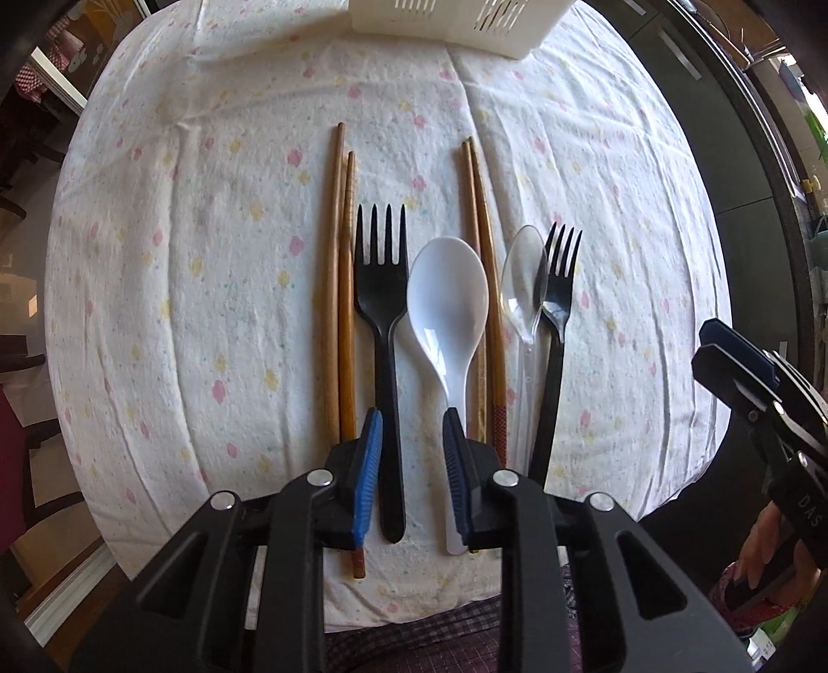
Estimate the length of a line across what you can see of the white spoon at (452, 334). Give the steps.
Physical size ~ 3.2 cm
Endpoints: (414, 334), (482, 334)
Apparent size = 482 - 414 = 68 px
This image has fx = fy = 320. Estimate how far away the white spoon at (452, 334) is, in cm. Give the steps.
Distance = focal length * physical size / apparent size = 320 * 3.2 / 68 = 15.1 cm
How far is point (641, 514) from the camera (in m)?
0.18
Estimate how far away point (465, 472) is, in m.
0.09
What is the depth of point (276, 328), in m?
0.14
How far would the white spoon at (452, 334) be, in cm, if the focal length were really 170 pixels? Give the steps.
Distance = focal length * physical size / apparent size = 170 * 3.2 / 68 = 8.0 cm
